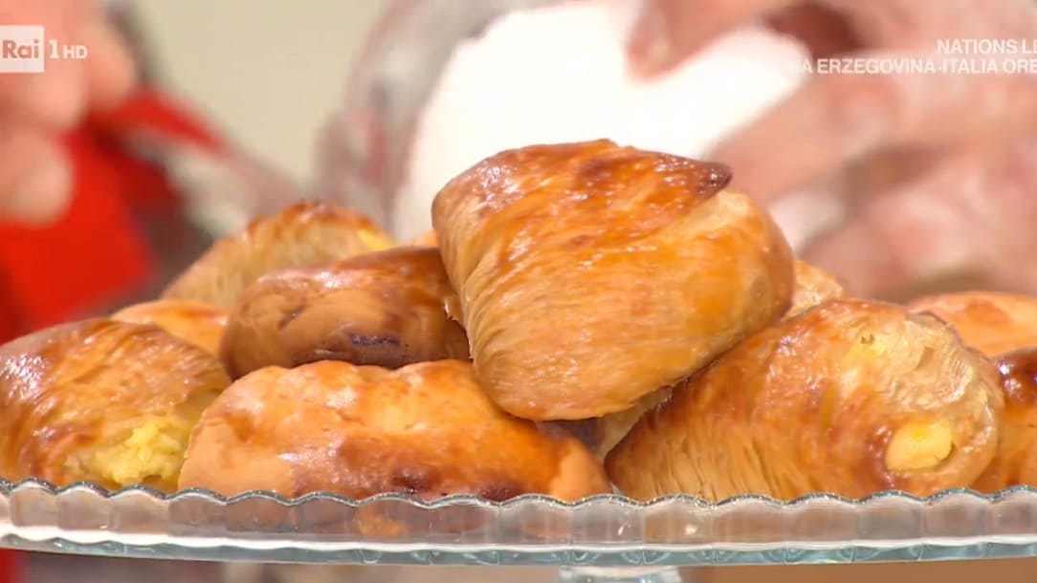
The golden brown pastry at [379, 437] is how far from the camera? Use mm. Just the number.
381
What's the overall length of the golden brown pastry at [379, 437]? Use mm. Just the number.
87
